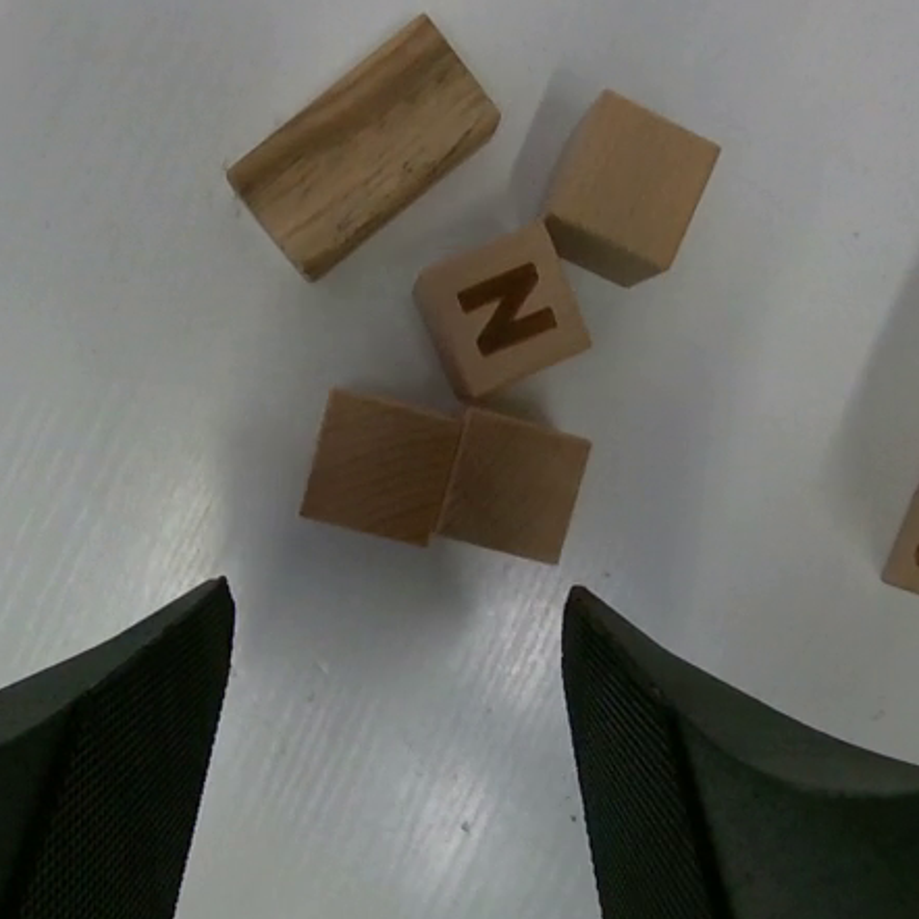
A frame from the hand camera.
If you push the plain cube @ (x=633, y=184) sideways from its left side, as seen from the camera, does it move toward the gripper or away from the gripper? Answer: away from the gripper
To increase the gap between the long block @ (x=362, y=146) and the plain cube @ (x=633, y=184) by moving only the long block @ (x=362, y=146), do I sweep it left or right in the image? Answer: left
